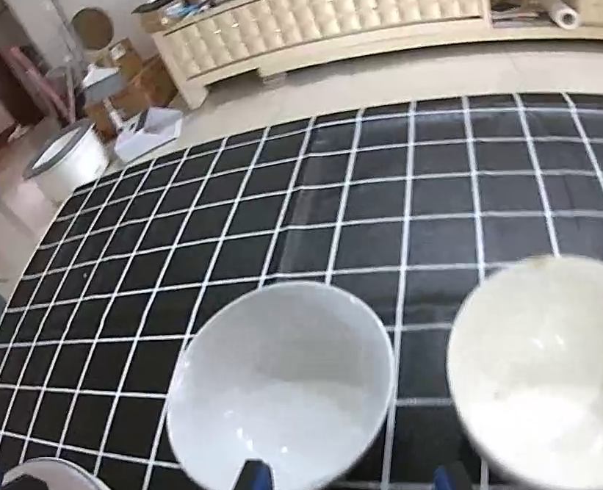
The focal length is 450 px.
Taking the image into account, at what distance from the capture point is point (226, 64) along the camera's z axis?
157.9 centimetres

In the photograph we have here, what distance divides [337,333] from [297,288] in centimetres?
3.2

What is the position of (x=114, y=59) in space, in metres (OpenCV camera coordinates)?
(-0.759, -0.793, 1.624)

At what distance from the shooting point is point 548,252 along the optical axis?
0.845ft

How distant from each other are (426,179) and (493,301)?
0.17 meters

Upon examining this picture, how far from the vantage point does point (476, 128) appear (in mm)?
367

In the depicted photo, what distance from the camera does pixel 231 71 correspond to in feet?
5.24

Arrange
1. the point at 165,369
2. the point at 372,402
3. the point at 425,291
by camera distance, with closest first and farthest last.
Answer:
the point at 372,402
the point at 425,291
the point at 165,369

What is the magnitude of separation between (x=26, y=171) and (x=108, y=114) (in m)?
0.40

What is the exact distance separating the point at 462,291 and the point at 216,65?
5.148ft

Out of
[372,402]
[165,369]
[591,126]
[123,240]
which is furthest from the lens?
[123,240]

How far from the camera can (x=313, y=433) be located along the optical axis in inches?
8.56

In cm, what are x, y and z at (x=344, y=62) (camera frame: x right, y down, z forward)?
(14.0, -68.5, 156.9)

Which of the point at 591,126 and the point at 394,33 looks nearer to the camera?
the point at 591,126

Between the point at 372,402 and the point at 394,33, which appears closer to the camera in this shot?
the point at 372,402

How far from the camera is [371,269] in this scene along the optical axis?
0.29 meters

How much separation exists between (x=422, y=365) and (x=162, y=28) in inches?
63.09

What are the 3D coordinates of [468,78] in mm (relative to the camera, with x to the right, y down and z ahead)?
(488, -540, 1265)

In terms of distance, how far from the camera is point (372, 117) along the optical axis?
423 mm

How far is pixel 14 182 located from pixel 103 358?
252.6 cm

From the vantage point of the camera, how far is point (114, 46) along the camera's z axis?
65.24 inches

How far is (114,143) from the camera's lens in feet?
5.56

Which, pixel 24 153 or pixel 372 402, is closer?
pixel 372 402
